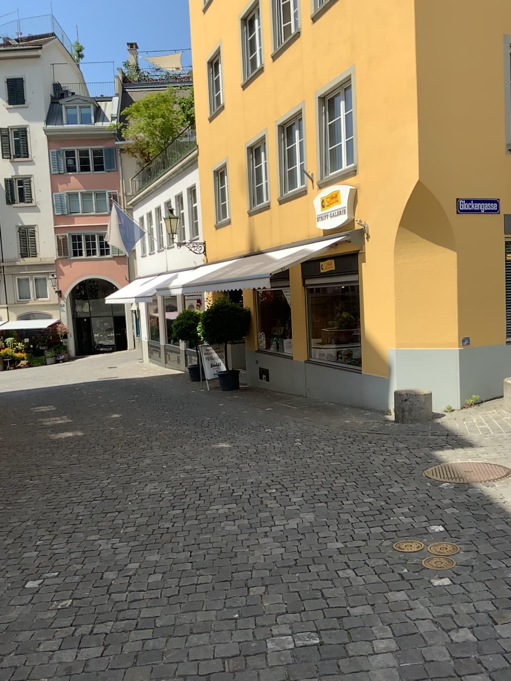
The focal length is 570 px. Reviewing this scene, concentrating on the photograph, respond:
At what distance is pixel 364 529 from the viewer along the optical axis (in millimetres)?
3824

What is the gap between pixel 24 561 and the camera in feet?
12.4

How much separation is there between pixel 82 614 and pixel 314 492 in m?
2.21

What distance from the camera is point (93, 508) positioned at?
4.81 m

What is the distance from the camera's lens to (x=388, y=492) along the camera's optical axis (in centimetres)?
456

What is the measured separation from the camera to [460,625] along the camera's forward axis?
2.55 meters

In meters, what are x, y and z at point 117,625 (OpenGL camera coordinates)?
(-0.70, -1.45, -2.86)

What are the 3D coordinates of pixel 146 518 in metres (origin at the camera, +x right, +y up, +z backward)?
(-0.86, -1.41, -4.45)

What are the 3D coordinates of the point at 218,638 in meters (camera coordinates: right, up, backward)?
(-0.18, -1.40, -2.65)

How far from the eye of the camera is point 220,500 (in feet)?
15.5

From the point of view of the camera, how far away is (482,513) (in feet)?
13.1

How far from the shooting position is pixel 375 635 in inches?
99.9

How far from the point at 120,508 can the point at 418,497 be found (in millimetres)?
2433

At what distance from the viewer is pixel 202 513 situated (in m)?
4.45
